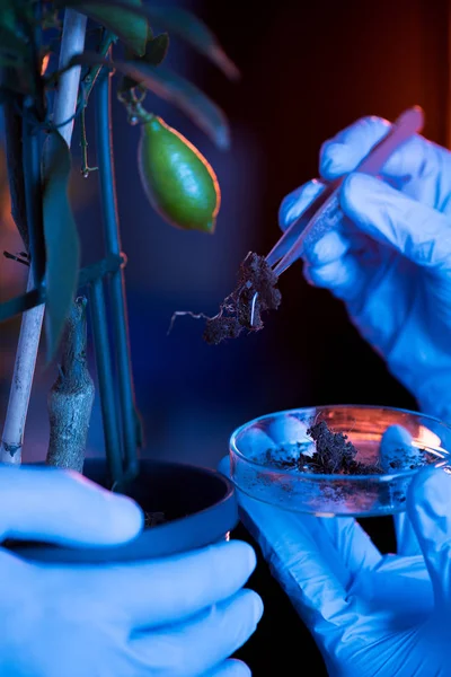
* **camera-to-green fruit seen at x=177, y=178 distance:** 15.0 inches
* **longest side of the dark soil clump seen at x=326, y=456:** 1.9 inches
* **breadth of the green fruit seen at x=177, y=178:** 1.0 inches
